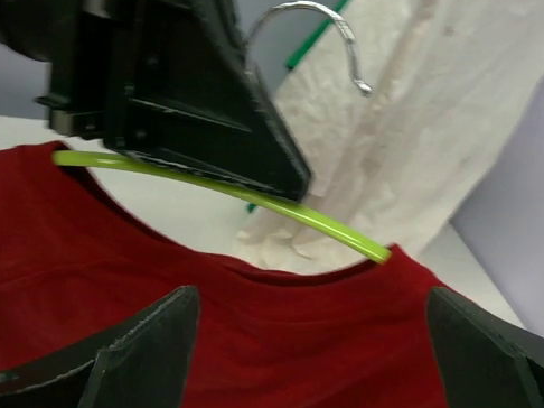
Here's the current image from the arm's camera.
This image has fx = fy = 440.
Input: Could you estimate how far the white garment at <460, 42> is from the fingertips of the gripper, in centimetres? Tell me briefly.
Output: 38.5cm, roughly.
